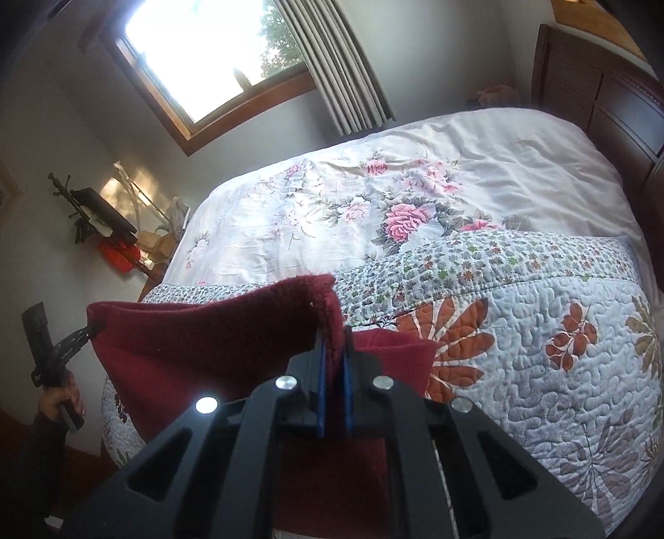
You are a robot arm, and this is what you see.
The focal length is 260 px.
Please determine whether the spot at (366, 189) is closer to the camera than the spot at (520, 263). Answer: no
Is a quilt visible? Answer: yes
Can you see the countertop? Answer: no
